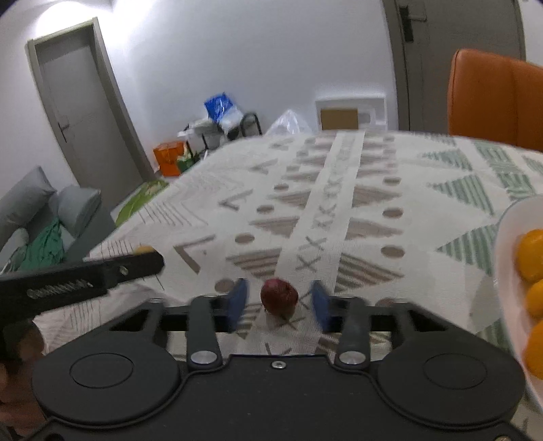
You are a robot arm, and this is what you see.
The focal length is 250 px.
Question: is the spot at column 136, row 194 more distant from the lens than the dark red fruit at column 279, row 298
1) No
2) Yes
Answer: 2)

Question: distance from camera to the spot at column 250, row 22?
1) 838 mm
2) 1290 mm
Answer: 2)

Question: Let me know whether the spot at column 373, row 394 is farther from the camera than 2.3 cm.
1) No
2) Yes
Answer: 2)

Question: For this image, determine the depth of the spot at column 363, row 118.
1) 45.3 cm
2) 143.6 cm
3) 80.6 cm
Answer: 2)

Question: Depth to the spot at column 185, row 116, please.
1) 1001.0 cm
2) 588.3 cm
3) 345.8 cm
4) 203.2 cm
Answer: 4)

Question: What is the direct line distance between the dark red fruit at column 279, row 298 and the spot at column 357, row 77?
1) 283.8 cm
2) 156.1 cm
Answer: 2)

